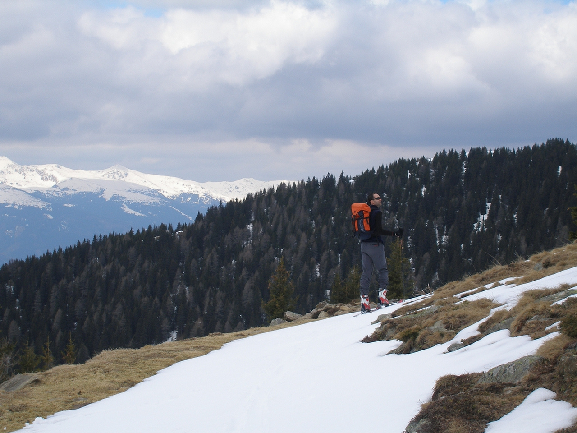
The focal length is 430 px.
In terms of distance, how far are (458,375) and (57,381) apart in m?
8.53

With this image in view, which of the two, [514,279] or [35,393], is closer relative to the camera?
[35,393]

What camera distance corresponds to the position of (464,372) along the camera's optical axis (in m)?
5.38

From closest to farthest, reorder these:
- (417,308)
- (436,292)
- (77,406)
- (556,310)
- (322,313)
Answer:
(556,310)
(77,406)
(417,308)
(436,292)
(322,313)

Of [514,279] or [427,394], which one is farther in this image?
[514,279]

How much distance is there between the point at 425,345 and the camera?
24.2 ft

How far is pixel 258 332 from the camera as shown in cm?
1689

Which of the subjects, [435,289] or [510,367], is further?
[435,289]

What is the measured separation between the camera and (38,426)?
21.5 feet

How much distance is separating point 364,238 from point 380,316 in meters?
2.44

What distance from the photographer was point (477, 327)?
7328 mm

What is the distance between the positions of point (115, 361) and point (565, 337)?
10466mm

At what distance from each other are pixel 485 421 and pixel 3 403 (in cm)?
785

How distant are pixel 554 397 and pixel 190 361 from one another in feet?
28.6

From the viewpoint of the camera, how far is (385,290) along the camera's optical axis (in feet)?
44.9

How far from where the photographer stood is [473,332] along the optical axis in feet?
23.5

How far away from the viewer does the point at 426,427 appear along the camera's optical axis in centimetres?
413

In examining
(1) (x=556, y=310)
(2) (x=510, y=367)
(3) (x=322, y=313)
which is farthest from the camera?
(3) (x=322, y=313)

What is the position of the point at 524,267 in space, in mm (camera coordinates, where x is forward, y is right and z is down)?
(13117, 7181, 1540)

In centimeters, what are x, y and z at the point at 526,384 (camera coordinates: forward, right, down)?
(439, 242, 171)

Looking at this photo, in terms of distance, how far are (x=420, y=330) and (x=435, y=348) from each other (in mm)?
889

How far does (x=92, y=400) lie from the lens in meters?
7.91

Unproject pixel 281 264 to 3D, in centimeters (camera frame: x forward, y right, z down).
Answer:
(4997, -76, 561)
